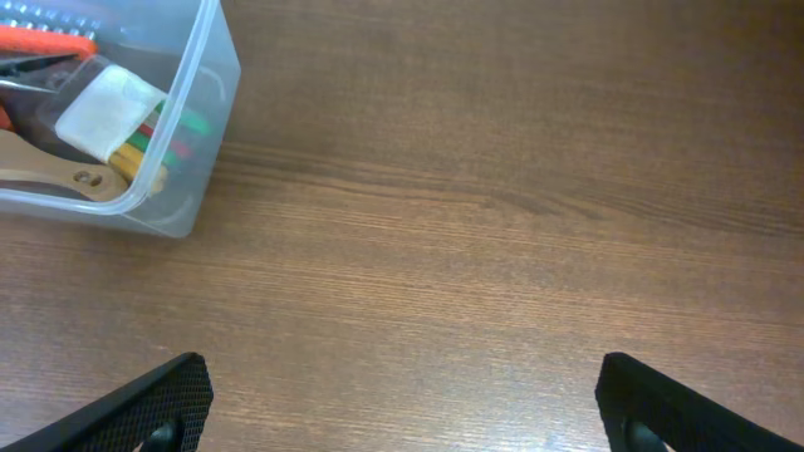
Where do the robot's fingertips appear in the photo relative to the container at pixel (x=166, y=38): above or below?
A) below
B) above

A

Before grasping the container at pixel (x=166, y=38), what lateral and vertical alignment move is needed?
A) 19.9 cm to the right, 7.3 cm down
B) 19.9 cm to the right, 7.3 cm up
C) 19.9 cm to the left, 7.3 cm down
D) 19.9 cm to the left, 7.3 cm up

D

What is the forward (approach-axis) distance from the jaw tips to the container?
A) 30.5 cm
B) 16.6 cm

A

